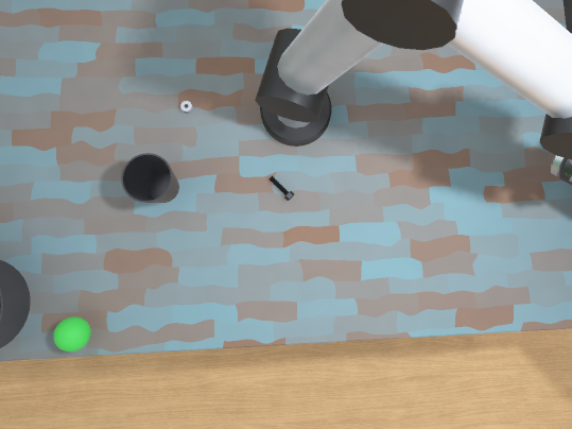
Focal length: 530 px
Operator: Identify whichever of the surface at (567, 63) and the ball at (72, 333) lies farther from the camera. Reply in plain English.
Robot: Between the surface at (567, 63) and the ball at (72, 333), the greater distance from the camera belongs to the ball at (72, 333).
Operator: Identify whichever of the surface at (451, 45) and the cup at (150, 179) lies farther from the camera. Reply in plain English.
Robot: Between the surface at (451, 45) and the cup at (150, 179), the greater distance from the camera belongs to the cup at (150, 179).
Operator: Identify whichever of the surface at (380, 4) and the surface at (498, 324) lies farther from the camera. Reply in plain English.
Robot: Between the surface at (380, 4) and the surface at (498, 324), the greater distance from the camera belongs to the surface at (498, 324).
Operator: Identify whichever of the surface at (265, 75) and the surface at (328, 99) lies farther from the camera. Reply in plain English.
Robot: Between the surface at (265, 75) and the surface at (328, 99), the greater distance from the camera belongs to the surface at (328, 99).
Operator: What depth does the camera see the surface at (430, 134) at? Reply in plain English.
Robot: The distance between the lens and the surface at (430, 134) is 1007 millimeters.
Operator: Q: distance between the cup at (150, 179) and the ball at (72, 333)? Reply in plain English.
Robot: A straight line from the cup at (150, 179) to the ball at (72, 333) would be 287 millimeters long.
